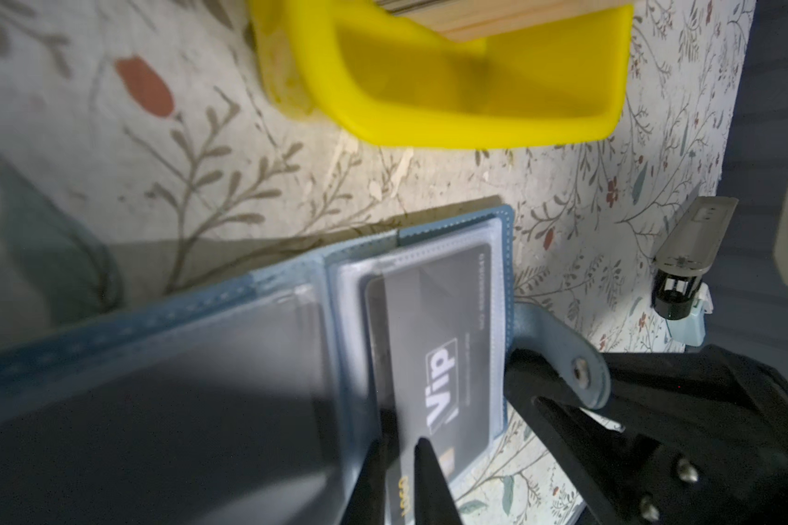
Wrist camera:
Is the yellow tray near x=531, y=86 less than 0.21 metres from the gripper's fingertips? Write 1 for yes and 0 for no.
1
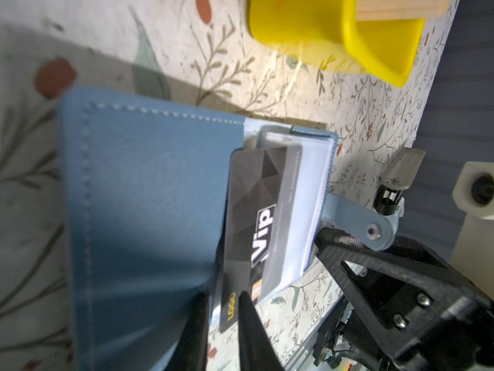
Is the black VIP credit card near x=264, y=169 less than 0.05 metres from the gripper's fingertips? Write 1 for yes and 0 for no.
0
